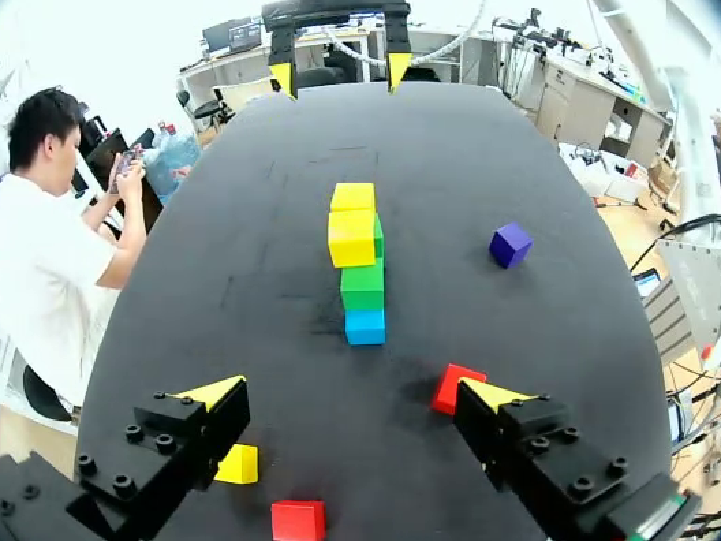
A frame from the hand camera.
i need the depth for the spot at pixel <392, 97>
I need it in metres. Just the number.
0.561
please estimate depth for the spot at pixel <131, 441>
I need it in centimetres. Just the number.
4.7
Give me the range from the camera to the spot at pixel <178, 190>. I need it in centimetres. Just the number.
41.4
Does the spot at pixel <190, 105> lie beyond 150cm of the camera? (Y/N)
Y
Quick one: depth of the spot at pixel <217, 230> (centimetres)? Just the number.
34.0
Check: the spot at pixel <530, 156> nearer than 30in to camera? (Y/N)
Y
